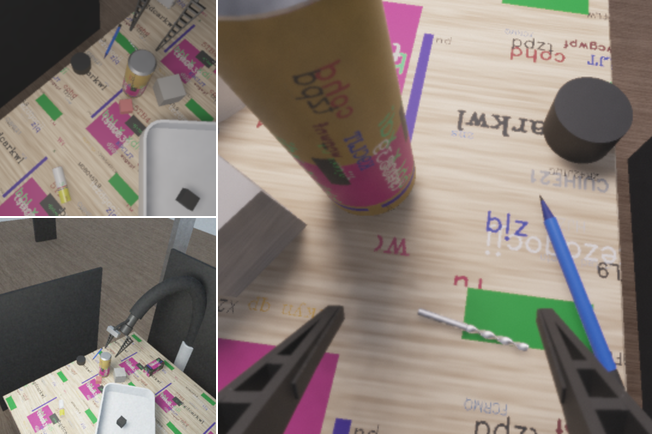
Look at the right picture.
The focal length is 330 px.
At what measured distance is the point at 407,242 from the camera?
0.19 meters

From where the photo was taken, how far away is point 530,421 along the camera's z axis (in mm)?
156

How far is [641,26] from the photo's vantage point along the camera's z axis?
41.53 inches

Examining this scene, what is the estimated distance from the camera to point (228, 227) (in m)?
0.14

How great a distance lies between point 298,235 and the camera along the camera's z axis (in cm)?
19.1

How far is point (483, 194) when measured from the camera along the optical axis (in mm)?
194

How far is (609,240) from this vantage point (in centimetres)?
18.1

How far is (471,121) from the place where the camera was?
0.21 meters

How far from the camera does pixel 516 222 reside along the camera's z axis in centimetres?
18.7
